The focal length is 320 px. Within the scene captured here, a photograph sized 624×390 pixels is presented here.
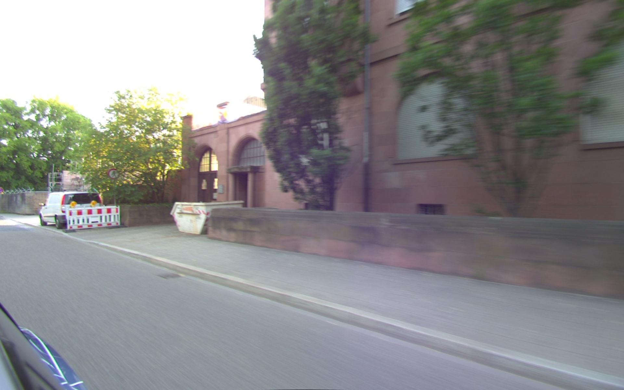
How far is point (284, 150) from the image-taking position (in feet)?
28.4

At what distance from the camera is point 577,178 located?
279 inches

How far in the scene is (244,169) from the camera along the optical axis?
1454 centimetres

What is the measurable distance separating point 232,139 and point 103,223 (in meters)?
7.55

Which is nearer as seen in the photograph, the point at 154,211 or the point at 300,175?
the point at 300,175

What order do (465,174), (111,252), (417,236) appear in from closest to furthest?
(417,236), (465,174), (111,252)

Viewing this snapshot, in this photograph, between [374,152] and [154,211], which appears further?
[154,211]

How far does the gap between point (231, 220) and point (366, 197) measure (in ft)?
14.5

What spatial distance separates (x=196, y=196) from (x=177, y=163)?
9.05ft

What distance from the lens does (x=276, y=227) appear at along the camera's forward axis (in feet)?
30.2

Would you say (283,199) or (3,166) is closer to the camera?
(283,199)

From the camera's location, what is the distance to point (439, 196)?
9.06 meters

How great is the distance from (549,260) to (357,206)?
6.21 meters

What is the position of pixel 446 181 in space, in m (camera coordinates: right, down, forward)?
(3.84, -0.34, 8.95)

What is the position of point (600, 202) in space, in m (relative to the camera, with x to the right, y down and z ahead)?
(6.20, 0.17, 6.86)

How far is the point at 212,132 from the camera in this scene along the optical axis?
677 inches

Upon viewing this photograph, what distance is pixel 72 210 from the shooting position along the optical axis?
1624cm

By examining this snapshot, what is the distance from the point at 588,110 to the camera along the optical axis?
16.8ft

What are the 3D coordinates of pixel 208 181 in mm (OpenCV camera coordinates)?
(-5591, -690, 18337)

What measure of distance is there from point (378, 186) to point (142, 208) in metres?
12.9

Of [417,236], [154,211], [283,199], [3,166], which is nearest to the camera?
[417,236]

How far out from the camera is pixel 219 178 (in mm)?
16570

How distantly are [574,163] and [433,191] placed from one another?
124 inches
